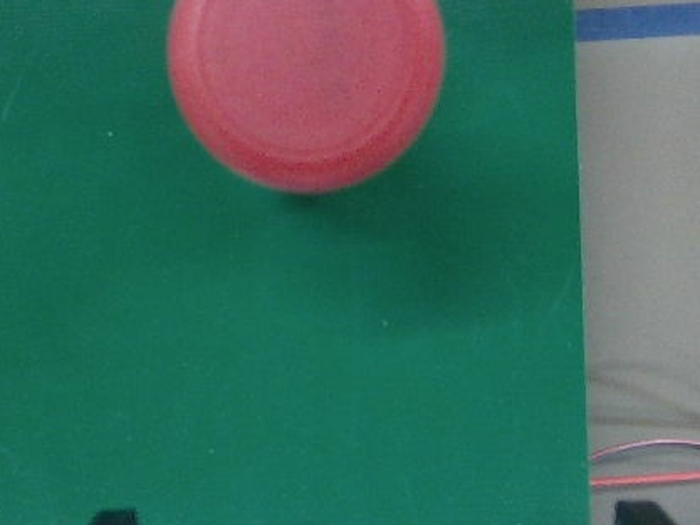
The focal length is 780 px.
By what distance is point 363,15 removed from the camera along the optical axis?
134 mm

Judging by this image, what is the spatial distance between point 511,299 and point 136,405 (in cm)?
9.2

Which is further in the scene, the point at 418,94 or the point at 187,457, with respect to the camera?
the point at 187,457

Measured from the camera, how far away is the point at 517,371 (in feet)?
0.615

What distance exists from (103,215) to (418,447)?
92 mm

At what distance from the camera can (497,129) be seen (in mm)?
178

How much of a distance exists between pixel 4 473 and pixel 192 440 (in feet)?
0.149

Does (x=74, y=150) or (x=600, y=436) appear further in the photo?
(x=600, y=436)

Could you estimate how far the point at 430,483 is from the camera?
0.628 feet

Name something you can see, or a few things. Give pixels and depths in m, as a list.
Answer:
- red button (308, 47): 0.134 m

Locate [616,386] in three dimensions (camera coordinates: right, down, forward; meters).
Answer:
(0.089, 0.042, 0.267)

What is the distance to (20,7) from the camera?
0.167m

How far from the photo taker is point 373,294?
0.183 m

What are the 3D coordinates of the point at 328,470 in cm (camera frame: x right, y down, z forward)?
(-0.5, 5.0, 18.9)

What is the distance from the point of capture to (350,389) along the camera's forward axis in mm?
186

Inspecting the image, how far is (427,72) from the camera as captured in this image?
0.454 feet

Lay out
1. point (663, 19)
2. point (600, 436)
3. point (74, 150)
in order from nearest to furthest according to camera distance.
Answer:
point (74, 150) < point (663, 19) < point (600, 436)

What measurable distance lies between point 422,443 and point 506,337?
0.033 meters
